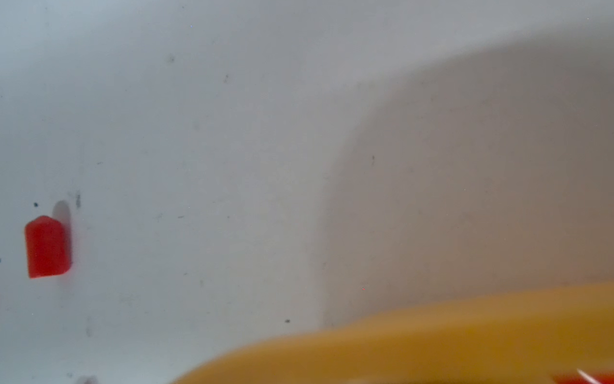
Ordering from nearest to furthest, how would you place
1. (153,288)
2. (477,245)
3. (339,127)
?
(477,245)
(339,127)
(153,288)

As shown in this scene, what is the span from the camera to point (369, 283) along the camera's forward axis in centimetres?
9.6

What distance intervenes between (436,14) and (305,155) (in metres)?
0.056

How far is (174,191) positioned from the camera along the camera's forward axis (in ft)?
0.435

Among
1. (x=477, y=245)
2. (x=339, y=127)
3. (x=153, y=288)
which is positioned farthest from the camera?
(x=153, y=288)

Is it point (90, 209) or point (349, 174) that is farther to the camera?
point (90, 209)

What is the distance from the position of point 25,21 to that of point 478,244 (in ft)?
0.710

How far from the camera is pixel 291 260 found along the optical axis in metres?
0.109

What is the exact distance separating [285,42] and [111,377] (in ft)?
0.456

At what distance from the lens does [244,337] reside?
115mm

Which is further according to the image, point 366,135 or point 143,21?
point 143,21

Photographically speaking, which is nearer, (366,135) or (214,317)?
(366,135)

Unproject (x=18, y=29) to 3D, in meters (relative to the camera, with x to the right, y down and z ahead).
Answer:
(-0.131, -0.070, 0.181)

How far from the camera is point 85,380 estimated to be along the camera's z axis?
14.8 cm

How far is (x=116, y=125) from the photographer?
149 millimetres

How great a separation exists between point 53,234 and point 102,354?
5.1 centimetres

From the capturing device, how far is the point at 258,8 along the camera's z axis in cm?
12.1

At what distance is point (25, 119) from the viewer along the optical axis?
0.574ft

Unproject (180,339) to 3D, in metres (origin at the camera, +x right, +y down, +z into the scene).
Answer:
(-0.045, 0.051, 0.127)

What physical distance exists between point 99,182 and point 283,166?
0.086m

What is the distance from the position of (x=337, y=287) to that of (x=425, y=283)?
2.7cm

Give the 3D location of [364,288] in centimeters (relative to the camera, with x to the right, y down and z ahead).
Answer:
(1.8, 2.8, 9.6)

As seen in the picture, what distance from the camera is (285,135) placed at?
4.44 inches
